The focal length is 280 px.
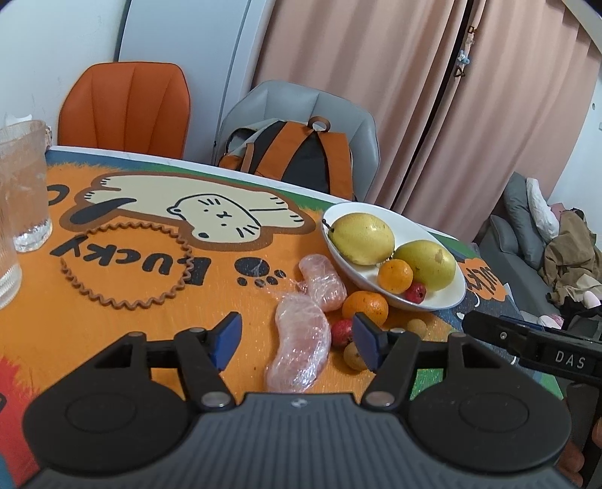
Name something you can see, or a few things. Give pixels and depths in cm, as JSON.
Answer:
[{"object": "table", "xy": [113, 286], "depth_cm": 21.1}]

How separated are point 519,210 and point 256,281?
212.7 cm

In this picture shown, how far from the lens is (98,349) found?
16.2cm

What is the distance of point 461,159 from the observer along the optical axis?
4.802ft

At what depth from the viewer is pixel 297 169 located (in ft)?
2.23

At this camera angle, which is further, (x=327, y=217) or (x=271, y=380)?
(x=327, y=217)

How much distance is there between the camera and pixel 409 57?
115.4cm

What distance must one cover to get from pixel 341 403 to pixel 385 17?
1.62 meters

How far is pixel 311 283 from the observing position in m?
0.27

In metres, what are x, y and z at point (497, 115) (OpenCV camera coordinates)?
(1.251, -0.852, 1.274)

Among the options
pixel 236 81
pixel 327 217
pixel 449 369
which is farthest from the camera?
pixel 236 81

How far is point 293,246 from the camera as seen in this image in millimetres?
340

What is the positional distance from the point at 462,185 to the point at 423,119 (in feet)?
1.81

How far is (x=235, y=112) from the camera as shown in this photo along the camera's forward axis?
72.8 centimetres

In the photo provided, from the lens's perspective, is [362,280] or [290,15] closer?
[362,280]

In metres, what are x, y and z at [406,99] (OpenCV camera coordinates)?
(0.588, -0.823, 1.286)

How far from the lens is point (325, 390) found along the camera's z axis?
19.8 centimetres

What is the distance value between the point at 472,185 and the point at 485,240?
462 mm
